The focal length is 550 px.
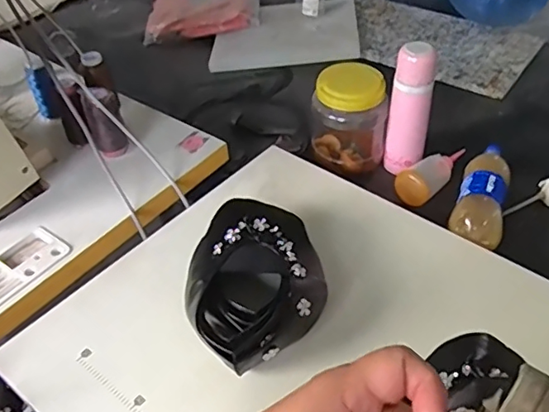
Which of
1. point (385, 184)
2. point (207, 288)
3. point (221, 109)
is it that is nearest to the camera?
point (207, 288)

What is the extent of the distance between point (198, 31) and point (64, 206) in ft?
2.21

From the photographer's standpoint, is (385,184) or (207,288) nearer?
(207,288)

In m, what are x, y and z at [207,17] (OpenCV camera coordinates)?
(-0.164, -0.465, 1.373)

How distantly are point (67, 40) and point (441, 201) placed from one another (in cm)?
89.2

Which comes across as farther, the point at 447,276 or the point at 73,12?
the point at 73,12

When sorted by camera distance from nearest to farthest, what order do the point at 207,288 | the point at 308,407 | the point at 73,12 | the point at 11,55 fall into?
the point at 308,407, the point at 207,288, the point at 11,55, the point at 73,12

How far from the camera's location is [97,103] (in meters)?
0.88

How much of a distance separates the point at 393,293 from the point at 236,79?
0.69 m

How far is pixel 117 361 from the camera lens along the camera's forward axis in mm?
685

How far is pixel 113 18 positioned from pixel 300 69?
59.7 cm

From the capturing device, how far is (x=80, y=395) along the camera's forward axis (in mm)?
659

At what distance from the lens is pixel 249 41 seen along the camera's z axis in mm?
1294

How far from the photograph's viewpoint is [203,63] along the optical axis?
1.28 m

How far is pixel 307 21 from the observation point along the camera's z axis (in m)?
1.31

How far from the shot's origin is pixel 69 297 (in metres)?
0.74

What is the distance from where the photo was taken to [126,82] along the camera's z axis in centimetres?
119.3

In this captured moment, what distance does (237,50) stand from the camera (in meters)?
1.28

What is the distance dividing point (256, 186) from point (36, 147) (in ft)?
1.21

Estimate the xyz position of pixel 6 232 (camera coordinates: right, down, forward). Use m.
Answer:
(-0.386, 0.038, 0.817)

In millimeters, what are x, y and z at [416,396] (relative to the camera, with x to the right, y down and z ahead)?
(63, 84, 241)

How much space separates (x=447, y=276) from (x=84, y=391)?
1.502 feet
